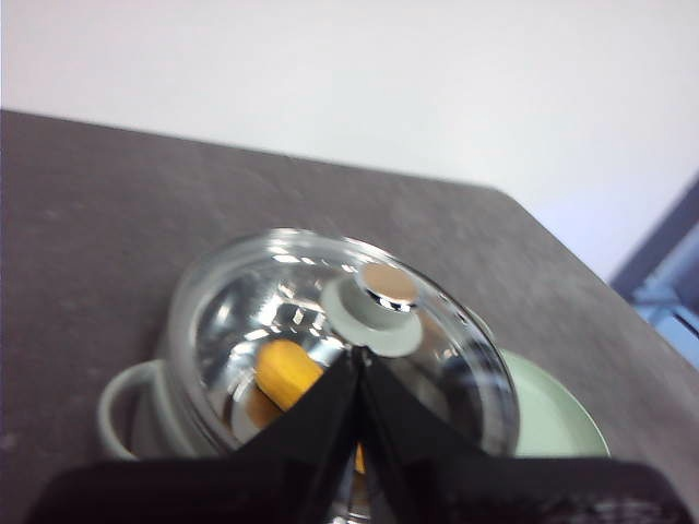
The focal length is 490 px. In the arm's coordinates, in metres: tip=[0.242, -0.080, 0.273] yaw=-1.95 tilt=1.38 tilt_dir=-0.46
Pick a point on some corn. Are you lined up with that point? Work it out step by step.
Corn: pixel (286, 371)
Where the gripper would land if lowered vertically: below the picture
Gap right in the picture ≈ 0.012 m
Gap up in the picture ≈ 0.167 m
Picture right, in the arm's axes = (cos(yaw), sin(yaw)) = (cos(-1.95), sin(-1.95)) = (-0.370, -0.929)
Picture up, in the arm's axes = (-sin(yaw), cos(yaw)) = (0.929, -0.370)
Move = gap right × picture right + gap up × picture up = 0.012 × (-0.370, -0.929) + 0.167 × (0.929, -0.370) = (0.151, -0.073) m
Target = tip + move = (0.242, -0.080) + (0.151, -0.073) = (0.393, -0.153) m
Length of the move = √(0.151² + (-0.073)²) = 0.168 m
Lined up (within 0.02 m)? 0.168 ≥ 0.02, so no
